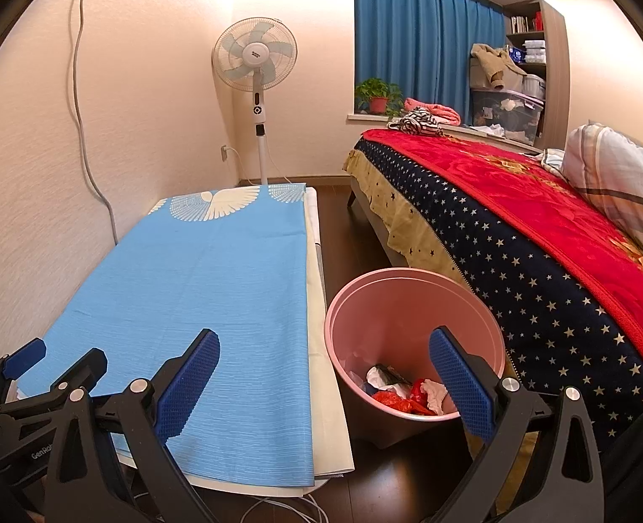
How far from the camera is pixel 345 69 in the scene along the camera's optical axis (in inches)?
50.84

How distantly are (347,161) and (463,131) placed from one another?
1032mm

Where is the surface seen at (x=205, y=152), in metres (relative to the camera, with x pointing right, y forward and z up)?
(-0.534, 1.030, 0.500)

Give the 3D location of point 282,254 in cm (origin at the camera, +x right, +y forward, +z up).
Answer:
(-6.4, 42.4, 1.1)

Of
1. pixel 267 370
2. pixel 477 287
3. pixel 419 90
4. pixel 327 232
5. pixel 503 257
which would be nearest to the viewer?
pixel 267 370

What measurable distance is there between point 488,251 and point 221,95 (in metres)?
1.484

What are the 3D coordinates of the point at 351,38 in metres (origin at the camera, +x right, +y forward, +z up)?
(0.185, 1.169, 1.392)

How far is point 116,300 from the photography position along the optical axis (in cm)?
32.4

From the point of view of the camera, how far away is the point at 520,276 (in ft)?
0.834

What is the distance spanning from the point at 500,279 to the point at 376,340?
252mm

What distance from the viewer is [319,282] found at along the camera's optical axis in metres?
0.361

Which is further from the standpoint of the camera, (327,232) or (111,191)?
(327,232)

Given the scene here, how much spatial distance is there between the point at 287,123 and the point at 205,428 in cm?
163.2

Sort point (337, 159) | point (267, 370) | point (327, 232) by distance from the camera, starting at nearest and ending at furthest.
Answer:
point (267, 370), point (327, 232), point (337, 159)

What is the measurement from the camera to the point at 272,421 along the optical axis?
196 millimetres

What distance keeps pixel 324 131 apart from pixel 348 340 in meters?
1.472

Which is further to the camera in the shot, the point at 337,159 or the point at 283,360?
the point at 337,159

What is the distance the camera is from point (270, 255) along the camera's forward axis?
42.4cm

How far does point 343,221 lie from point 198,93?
96.9 cm

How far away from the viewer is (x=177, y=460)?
0.501 ft

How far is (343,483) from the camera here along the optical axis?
1.073ft

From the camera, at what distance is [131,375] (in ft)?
0.727

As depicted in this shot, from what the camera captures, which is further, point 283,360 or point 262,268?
point 262,268
